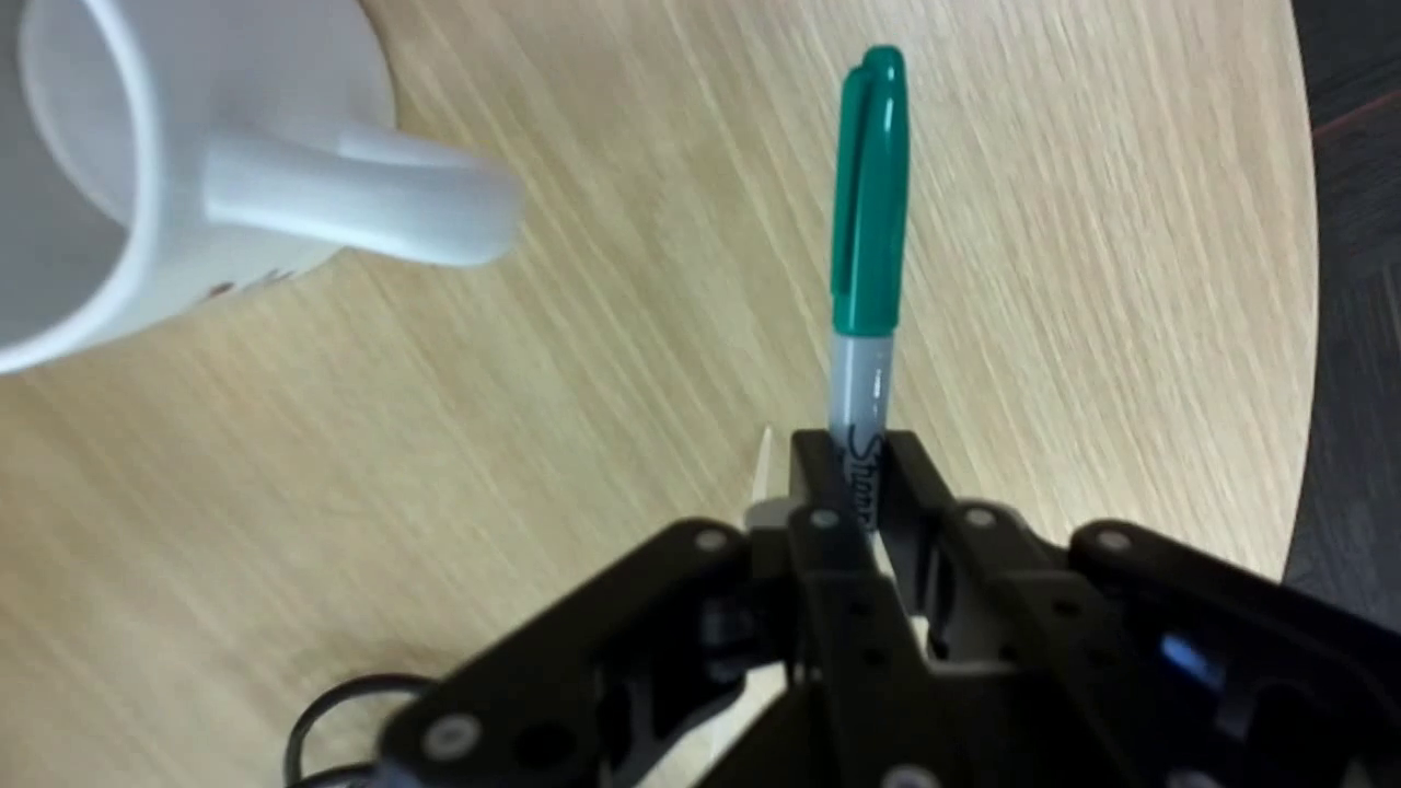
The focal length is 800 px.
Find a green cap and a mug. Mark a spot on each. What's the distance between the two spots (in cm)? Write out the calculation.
Green cap: at (872, 146), depth ≈ 14.8 cm
Mug: at (206, 157), depth ≈ 13.1 cm
Difference across the image ≈ 11.2 cm
Depth difference = 14.8 − 13.1 = 1.7 cm
Total distance = √(difference across the image² + depth difference²) = √(11.2² + 1.7²) = 11.3 cm
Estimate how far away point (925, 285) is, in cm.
24.6
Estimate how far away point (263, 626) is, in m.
0.27
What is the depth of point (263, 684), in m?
0.28
